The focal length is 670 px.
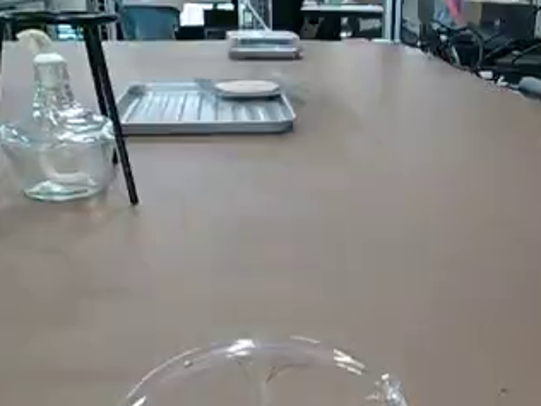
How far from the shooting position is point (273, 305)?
33.1cm

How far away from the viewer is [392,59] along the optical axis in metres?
1.362

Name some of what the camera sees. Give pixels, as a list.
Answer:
- black wire tripod (52,14)
- glass lamp (59,155)

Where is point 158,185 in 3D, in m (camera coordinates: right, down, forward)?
(-0.085, -0.013, 0.530)

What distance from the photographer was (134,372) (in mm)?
277

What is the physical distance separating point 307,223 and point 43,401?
0.224 meters

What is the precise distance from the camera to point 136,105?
0.812 metres

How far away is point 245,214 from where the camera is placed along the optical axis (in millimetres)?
461

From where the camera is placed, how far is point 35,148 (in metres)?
0.480

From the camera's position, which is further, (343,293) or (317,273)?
(317,273)

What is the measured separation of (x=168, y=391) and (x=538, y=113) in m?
0.769

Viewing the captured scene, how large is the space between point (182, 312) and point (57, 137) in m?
0.210

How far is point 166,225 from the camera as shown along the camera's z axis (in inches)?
17.52

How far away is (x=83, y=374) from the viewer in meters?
0.277

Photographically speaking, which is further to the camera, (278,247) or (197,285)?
(278,247)

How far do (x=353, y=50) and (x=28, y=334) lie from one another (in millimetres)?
1288

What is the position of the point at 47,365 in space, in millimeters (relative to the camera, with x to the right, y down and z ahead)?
(-93, 68, 285)
